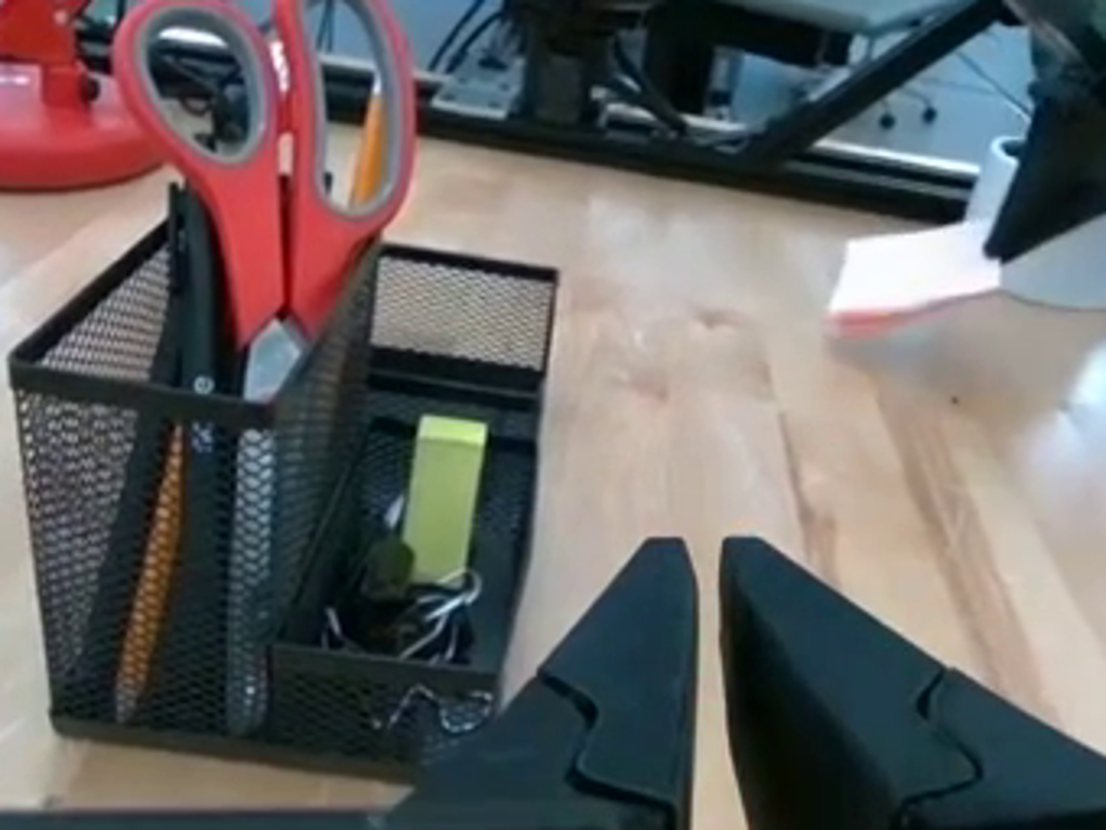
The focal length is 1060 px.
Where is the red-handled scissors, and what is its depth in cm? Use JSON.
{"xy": [297, 229], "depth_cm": 25.9}
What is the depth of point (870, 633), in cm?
8.1
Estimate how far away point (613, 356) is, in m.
0.46
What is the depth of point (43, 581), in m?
0.22
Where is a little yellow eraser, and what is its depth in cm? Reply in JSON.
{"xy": [447, 437], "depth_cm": 31.1}
